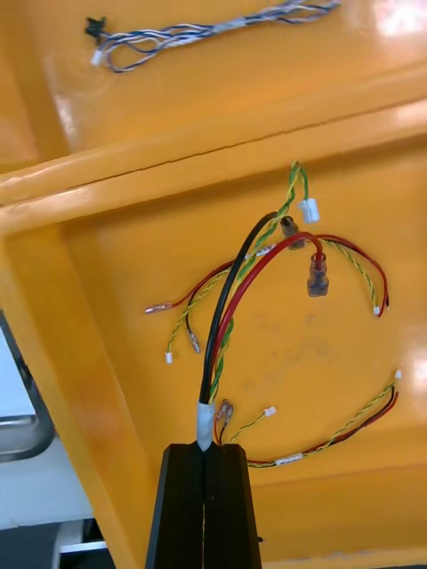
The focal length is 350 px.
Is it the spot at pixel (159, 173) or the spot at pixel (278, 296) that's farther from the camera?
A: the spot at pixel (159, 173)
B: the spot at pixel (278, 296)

B

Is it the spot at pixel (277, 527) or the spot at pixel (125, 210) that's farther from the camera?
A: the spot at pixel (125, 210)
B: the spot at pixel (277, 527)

B

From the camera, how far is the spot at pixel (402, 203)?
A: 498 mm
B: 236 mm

B

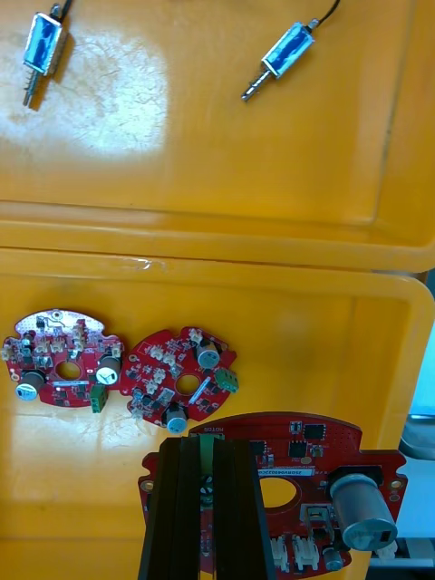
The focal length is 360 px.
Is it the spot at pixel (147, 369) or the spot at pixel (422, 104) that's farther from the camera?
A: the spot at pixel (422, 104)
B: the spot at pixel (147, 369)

B

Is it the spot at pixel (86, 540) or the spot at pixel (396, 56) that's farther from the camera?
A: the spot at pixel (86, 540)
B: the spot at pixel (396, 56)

A

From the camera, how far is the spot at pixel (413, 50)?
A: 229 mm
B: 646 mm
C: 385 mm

A

